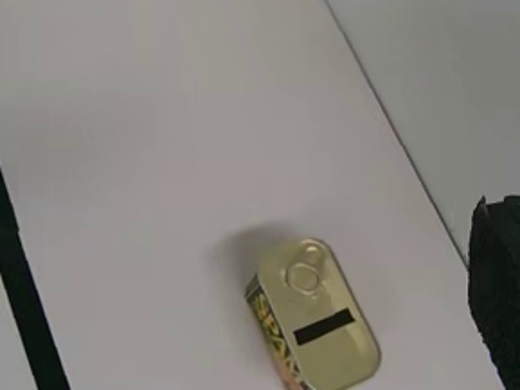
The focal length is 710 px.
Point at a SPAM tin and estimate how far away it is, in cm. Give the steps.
Position in the image: (306, 310)
Opposite edges: (273, 247), (343, 389)
Size in pixels = √((343 - 273)² + (389 - 247)²) = 158 px
Actual size ≈ 9.9 cm
Depth = focal length × actual size / size in pixels = 710 × 9.9 / 158 = 44.5 cm
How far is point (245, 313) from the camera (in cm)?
48.8
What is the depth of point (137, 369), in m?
0.45
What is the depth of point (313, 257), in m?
0.47
